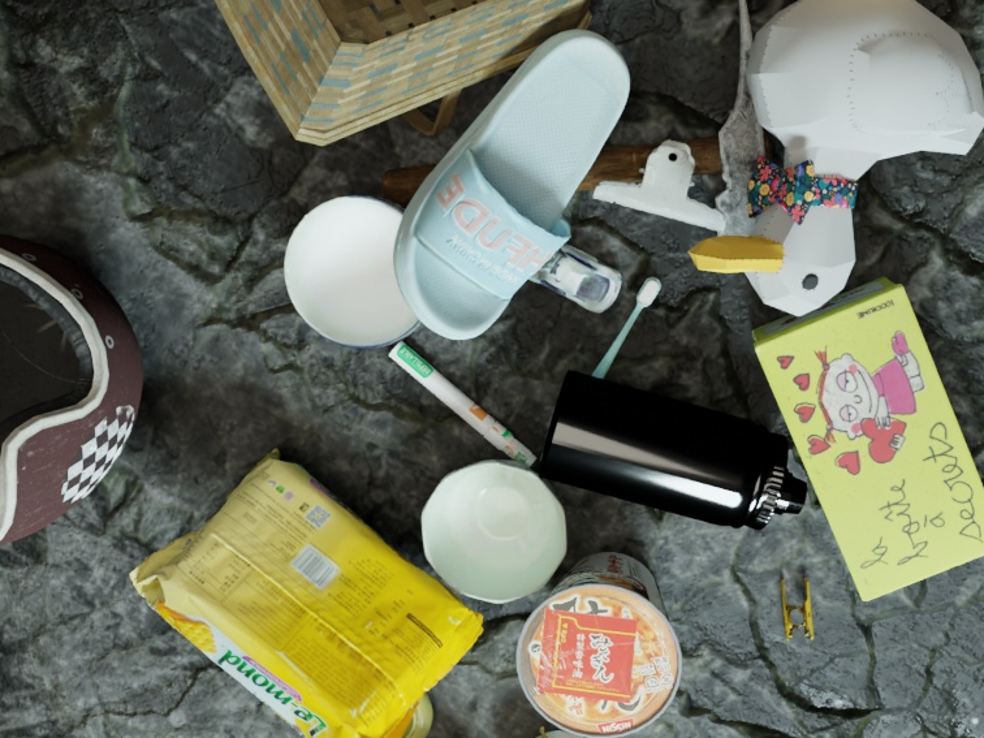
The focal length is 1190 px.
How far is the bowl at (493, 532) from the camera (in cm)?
96.6
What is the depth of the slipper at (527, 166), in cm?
85.6
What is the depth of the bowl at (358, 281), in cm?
93.1
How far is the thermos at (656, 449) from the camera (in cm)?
92.5
